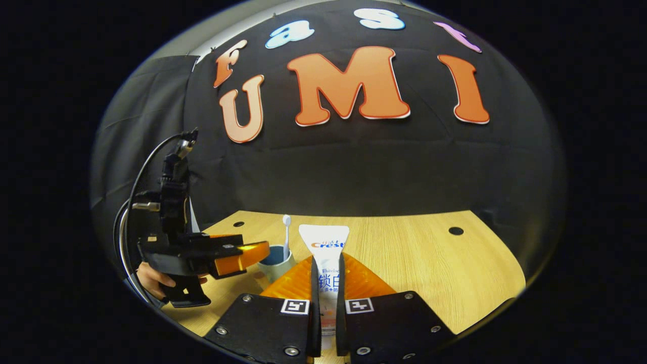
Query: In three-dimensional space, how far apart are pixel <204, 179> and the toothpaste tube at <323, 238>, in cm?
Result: Around 86.3 cm, point to point.
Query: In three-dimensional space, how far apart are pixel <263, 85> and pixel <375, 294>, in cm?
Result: Around 74.6 cm, point to point.
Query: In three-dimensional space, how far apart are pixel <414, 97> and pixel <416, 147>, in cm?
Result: Around 18.2 cm, point to point.
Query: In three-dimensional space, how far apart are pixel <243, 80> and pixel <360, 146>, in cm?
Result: Around 63.4 cm, point to point.
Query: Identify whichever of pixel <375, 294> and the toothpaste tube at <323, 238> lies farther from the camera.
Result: The toothpaste tube at <323, 238> is the farther one.
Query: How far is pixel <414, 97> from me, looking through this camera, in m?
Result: Looks like 0.357 m.
